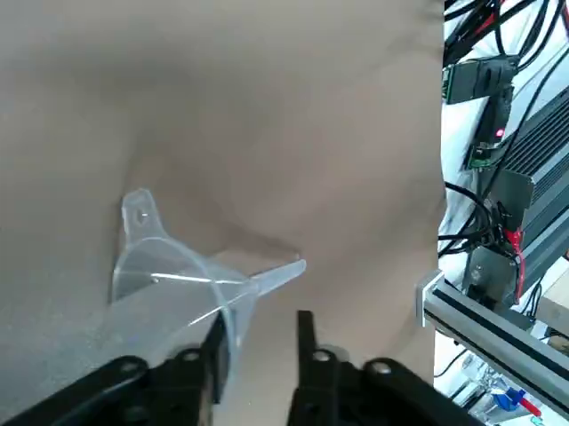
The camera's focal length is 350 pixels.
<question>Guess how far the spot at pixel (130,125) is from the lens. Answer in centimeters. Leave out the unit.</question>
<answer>15.9</answer>
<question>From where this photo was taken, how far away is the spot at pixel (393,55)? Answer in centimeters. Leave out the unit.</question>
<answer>23.8</answer>
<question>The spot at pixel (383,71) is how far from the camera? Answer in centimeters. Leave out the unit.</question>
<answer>23.9</answer>
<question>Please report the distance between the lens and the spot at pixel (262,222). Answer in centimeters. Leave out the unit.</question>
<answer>23.0</answer>
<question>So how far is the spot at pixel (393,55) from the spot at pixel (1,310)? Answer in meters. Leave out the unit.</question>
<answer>0.271</answer>
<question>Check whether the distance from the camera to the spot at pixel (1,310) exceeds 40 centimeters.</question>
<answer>nope</answer>
